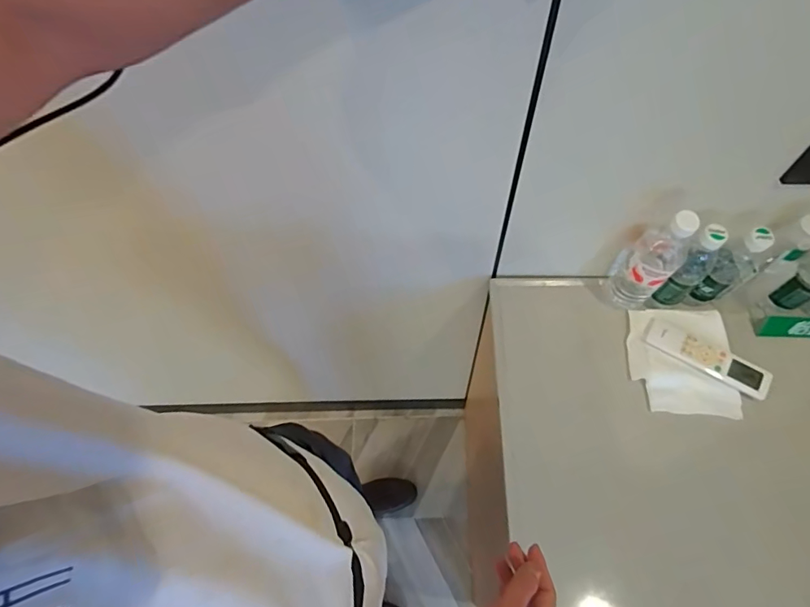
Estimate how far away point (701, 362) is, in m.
0.72
